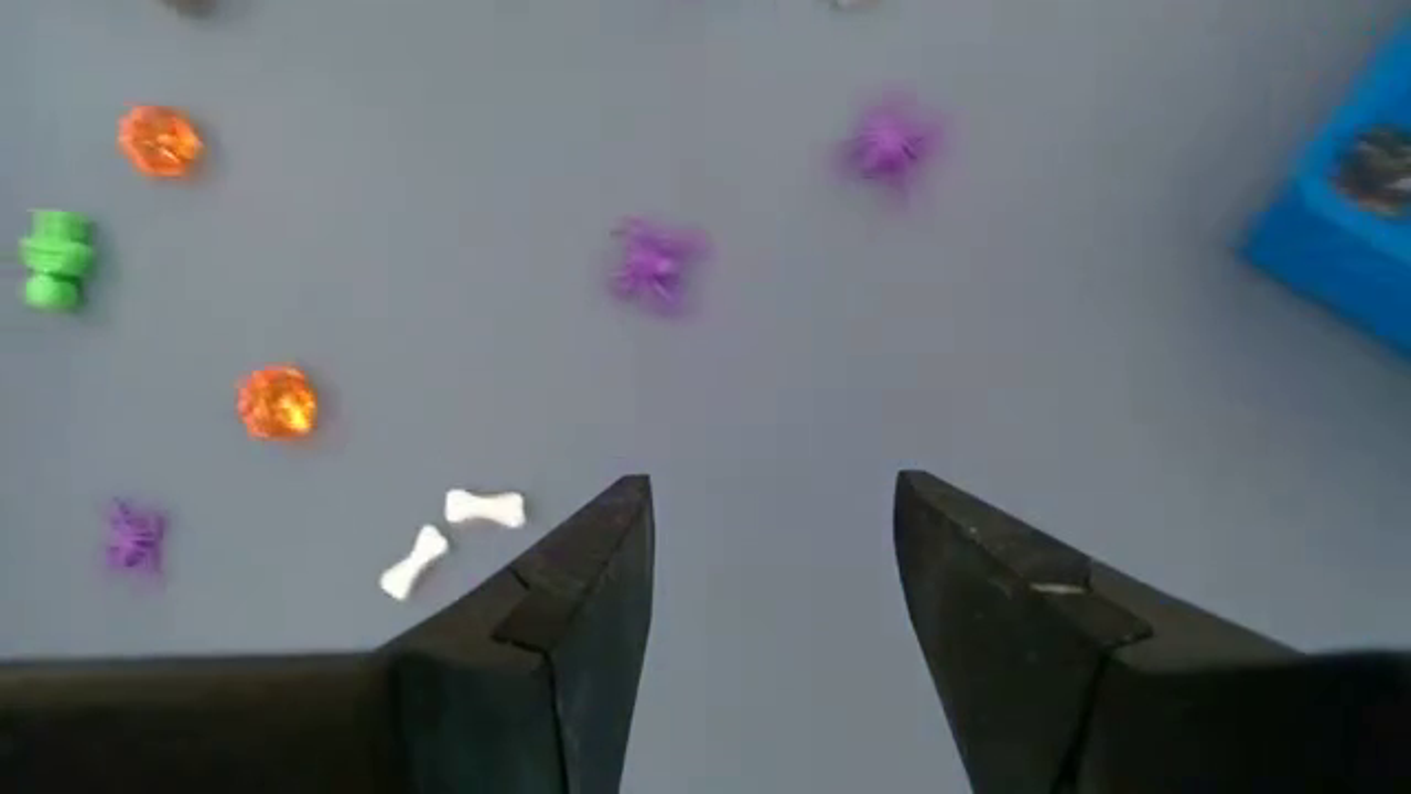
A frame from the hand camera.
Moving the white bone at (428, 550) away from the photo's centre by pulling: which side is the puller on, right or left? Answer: left
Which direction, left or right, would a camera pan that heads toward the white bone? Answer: left
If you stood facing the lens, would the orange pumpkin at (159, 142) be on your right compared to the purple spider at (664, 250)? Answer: yes
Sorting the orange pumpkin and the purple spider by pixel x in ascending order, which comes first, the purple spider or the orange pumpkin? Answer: the orange pumpkin
